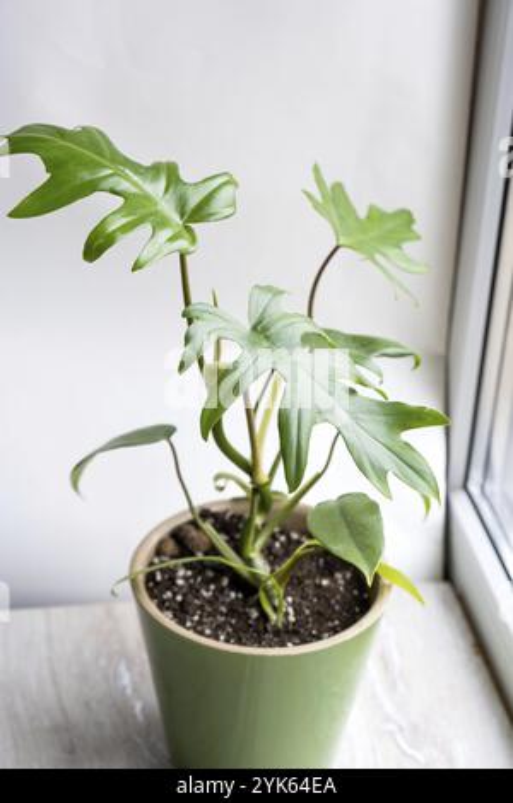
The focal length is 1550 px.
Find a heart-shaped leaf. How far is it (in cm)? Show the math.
Location: (122, 445)
Edges: (70, 474), (171, 424)
Size in pixels = sqrt((171 - 70)**2 + (474 - 424)**2) = 113 px
Real size ~ 6.5 cm
Depth = focal length * real size / size in pixels = 1550 * 6.5 / 113 = 89.2 cm
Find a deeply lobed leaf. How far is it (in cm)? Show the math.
Location: (312, 390)
Edges: (188, 308), (438, 492)
Size in pixels = sqrt((438 - 188)**2 + (492 - 308)**2) = 310 px
Real size ~ 15.5 cm
Depth = focal length * real size / size in pixels = 1550 * 15.5 / 310 = 77.5 cm
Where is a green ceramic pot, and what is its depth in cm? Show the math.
Location: (252, 685)
Edges: (146, 641), (344, 720)
Size in pixels = sqrt((344 - 146)**2 + (720 - 641)**2) = 213 px
Real size ~ 12.2 cm
Depth = focal length * real size / size in pixels = 1550 * 12.2 / 213 = 88.8 cm
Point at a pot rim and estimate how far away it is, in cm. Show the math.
Location: (212, 643)
Edges: (130, 564), (366, 629)
Size in pixels = sqrt((366 - 130)**2 + (629 - 564)**2) = 245 px
Real size ~ 14.7 cm
Depth = focal length * real size / size in pixels = 1550 * 14.7 / 245 = 93.0 cm
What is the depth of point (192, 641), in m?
0.866
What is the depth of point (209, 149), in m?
0.964
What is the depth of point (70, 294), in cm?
99.0
